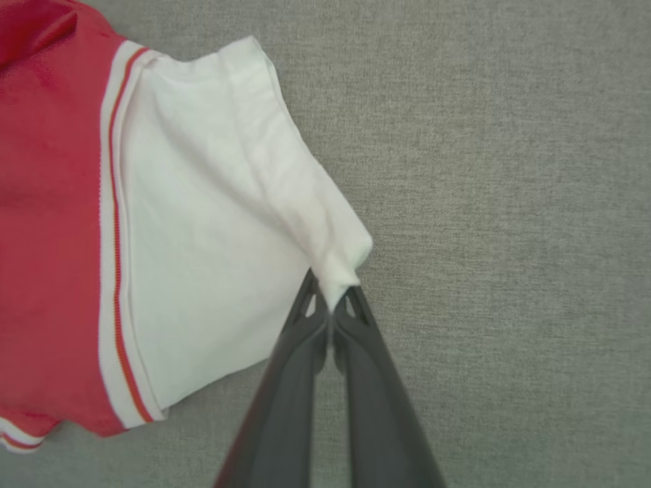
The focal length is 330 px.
- Work out how far point (171, 66) is from the camera's viewpoint. No need to be exact.
- 14 cm
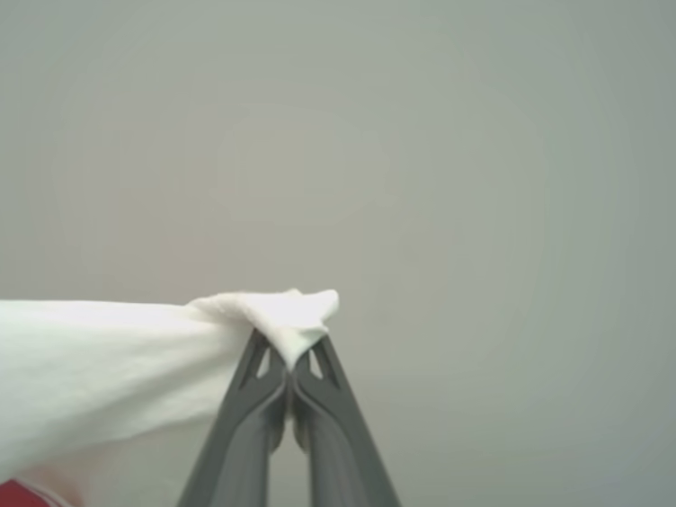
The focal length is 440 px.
- Work out how far point (71, 121) is from the camera's viewpoint. No need to be exact.
- 33 cm
